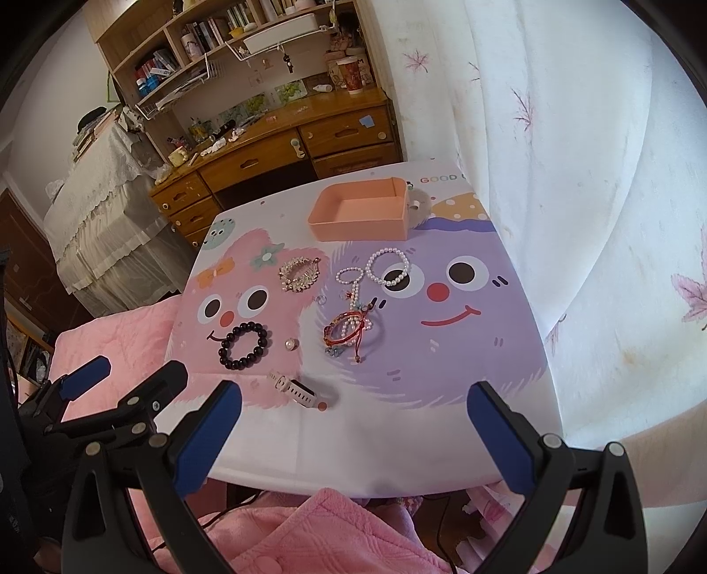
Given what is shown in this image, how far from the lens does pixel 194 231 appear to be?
122.8 centimetres

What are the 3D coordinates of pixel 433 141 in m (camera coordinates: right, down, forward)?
(0.200, -0.413, 0.577)

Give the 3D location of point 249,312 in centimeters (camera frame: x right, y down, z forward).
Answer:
(-18.7, 1.5, 45.6)

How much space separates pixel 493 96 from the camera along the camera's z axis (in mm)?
227

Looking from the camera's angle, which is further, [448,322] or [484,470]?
[448,322]

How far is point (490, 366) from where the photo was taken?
1.001 feet

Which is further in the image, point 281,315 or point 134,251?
point 134,251

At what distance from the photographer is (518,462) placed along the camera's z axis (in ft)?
0.210

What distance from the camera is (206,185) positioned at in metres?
1.009

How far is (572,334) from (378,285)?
285mm

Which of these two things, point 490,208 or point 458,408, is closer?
point 458,408

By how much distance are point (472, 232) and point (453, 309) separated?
0.530 ft

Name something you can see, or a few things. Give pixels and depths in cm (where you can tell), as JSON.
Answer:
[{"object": "black bead bracelet", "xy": [243, 345]}, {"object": "gold leaf bracelet", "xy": [300, 274]}, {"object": "empty peach tray", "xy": [359, 212], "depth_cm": 51.8}, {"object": "white watch", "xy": [296, 391], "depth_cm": 34.1}, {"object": "small ring", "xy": [291, 343]}, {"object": "red cord bracelet", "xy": [347, 329]}]

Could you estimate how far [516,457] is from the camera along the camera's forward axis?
6.5cm

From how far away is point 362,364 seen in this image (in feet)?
1.160

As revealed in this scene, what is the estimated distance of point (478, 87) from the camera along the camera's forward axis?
0.296m

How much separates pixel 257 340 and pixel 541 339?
1.372 feet

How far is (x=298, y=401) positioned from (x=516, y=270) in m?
0.376
